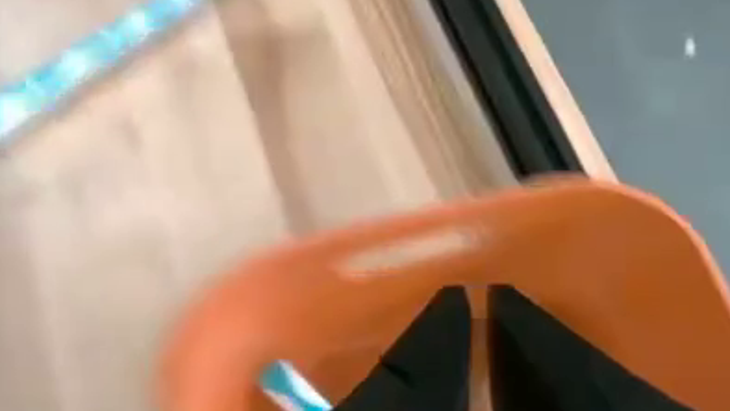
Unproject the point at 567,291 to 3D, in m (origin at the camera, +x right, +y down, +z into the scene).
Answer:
(0.071, 0.030, 0.205)

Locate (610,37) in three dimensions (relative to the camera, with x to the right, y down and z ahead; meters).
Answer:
(0.595, -0.406, 1.403)

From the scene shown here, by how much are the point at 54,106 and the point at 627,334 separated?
0.740ft

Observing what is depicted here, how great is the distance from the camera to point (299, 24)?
26.8 cm

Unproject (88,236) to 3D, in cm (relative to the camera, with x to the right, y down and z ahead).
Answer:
(-9.8, 1.1, 22.3)

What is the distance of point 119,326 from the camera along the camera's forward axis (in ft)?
0.697

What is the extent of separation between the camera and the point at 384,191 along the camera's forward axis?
241 mm

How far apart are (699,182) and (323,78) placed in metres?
1.266

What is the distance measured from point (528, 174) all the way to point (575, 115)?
3.6cm

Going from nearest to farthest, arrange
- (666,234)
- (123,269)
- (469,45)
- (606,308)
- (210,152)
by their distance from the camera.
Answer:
(666,234) → (606,308) → (123,269) → (210,152) → (469,45)

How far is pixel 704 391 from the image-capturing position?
0.162 m

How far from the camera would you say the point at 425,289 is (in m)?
0.204

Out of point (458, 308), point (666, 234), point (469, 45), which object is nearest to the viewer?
point (458, 308)

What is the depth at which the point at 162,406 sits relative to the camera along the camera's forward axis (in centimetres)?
20.4

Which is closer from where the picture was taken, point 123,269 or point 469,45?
point 123,269

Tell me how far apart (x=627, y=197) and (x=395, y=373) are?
0.372 ft

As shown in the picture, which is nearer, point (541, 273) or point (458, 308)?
point (458, 308)

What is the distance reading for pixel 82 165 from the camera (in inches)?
9.19

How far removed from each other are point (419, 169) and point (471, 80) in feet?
0.167

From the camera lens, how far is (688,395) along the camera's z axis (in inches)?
6.64

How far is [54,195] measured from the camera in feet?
0.748

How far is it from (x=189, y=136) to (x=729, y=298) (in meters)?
0.195

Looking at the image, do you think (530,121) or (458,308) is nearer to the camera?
(458,308)
